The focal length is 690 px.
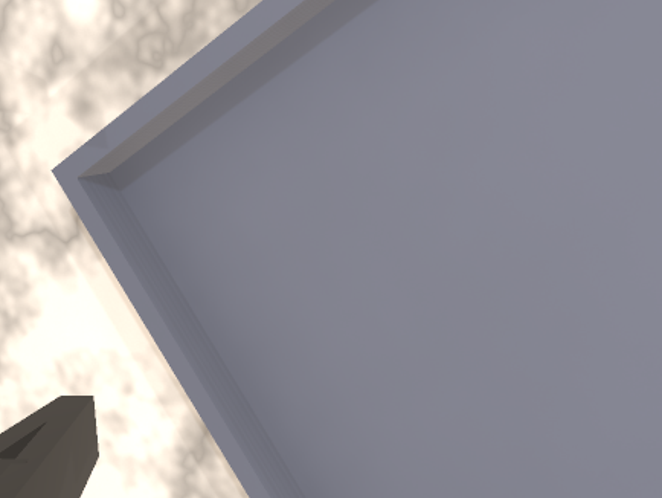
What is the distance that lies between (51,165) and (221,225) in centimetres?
7.6

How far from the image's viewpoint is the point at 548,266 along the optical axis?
210 mm

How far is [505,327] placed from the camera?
0.218 meters

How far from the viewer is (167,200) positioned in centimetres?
24.8

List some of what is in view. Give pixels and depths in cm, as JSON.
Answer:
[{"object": "tray", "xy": [493, 239], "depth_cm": 21.4}]

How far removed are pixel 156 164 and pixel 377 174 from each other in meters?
0.081

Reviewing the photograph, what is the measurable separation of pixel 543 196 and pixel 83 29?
0.170 m

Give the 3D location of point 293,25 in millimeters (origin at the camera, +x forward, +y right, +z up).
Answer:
(214, -12, 69)

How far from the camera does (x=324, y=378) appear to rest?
24.2cm

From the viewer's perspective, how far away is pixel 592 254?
206 millimetres

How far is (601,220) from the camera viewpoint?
20.3cm

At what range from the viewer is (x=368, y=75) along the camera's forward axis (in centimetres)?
21.6

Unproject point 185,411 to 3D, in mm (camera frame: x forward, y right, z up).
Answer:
(267, -56, -63)

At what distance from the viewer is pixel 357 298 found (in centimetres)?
23.2
